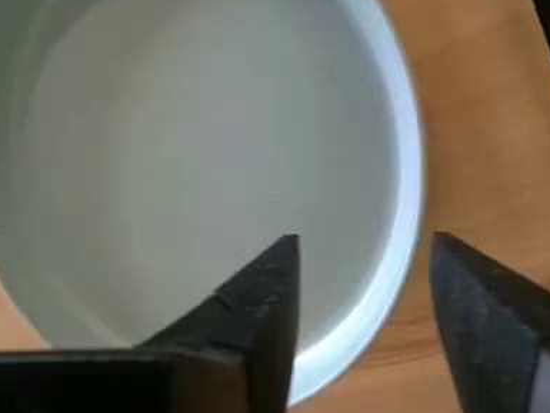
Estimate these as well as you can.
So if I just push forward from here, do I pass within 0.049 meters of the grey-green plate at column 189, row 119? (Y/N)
N
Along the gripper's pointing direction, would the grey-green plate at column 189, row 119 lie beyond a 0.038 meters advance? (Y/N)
Y
